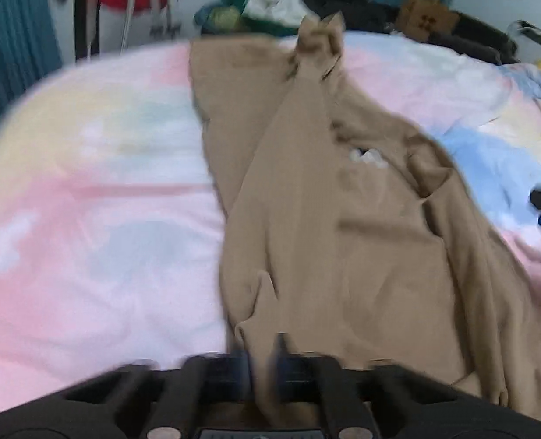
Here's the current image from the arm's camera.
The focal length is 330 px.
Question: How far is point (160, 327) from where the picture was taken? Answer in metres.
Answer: 0.176 m.

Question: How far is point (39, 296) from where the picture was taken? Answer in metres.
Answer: 0.177 m.

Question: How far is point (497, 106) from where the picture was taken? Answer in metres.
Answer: 0.587 m.

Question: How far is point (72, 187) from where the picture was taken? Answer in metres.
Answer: 0.258 m.

